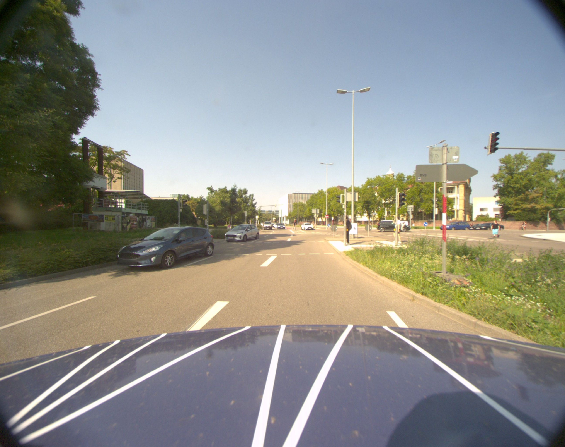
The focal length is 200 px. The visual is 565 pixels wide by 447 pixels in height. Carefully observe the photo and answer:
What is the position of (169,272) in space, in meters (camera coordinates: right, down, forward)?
(-4.02, 1.64, 6.97)

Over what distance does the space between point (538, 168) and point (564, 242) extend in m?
81.9

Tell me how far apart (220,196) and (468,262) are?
42.7m

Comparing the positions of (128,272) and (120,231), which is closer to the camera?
(128,272)

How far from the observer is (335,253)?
10208 millimetres

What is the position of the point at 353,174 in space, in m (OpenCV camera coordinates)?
(5.70, -4.14, 16.10)

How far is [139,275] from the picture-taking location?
6.75 m

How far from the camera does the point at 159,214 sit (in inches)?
1576

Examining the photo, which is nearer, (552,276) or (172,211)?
(552,276)

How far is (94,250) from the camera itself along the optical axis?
7.35 meters

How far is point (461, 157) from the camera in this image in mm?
3895

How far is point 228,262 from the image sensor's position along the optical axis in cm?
856

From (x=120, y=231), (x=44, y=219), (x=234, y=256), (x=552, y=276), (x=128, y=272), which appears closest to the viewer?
(x=552, y=276)

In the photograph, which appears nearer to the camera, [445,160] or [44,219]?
[445,160]

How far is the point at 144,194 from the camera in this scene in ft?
199

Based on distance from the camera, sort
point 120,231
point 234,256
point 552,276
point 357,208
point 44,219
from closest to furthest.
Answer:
point 552,276 → point 234,256 → point 120,231 → point 44,219 → point 357,208

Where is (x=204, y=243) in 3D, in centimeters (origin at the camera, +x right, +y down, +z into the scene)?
(-359, 83, 904)

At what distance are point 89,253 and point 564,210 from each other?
88.6 metres

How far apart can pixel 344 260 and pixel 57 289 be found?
29.7ft

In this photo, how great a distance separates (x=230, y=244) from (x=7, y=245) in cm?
1190

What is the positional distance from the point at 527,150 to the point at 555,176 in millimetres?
90101

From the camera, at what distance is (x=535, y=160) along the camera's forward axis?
210 feet

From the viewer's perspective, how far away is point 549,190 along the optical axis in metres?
52.0
